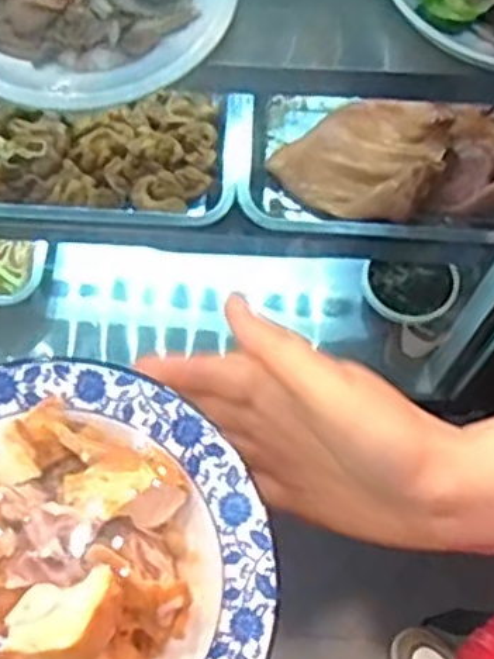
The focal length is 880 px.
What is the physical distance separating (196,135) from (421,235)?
0.23m

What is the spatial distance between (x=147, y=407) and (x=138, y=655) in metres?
0.10

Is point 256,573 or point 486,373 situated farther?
point 486,373

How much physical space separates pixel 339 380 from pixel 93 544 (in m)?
0.11

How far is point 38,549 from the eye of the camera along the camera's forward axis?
0.32 m

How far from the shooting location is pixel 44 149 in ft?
2.56

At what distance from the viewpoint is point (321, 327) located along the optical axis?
1068 millimetres

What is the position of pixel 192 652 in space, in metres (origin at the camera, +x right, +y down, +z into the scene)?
(-0.022, 0.127, 0.346)

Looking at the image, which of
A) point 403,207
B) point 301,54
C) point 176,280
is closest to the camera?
point 301,54

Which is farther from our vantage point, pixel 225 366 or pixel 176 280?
pixel 176 280

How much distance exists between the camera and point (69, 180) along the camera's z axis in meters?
0.80

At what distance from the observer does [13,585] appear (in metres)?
0.32

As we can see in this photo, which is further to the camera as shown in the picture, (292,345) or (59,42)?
(59,42)

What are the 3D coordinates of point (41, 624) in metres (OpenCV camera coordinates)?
(-0.074, 0.106, 0.311)

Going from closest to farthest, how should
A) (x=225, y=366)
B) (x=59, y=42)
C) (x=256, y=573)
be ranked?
1. (x=256, y=573)
2. (x=225, y=366)
3. (x=59, y=42)

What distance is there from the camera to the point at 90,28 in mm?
582

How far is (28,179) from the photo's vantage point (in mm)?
778

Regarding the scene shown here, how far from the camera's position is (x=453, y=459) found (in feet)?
1.14

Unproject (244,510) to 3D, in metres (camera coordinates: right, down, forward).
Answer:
(-0.001, 0.072, 0.349)

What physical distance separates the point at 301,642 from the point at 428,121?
77.3 centimetres

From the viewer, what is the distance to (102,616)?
1.023 feet

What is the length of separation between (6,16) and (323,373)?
0.39 metres

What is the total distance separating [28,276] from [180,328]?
20.2cm
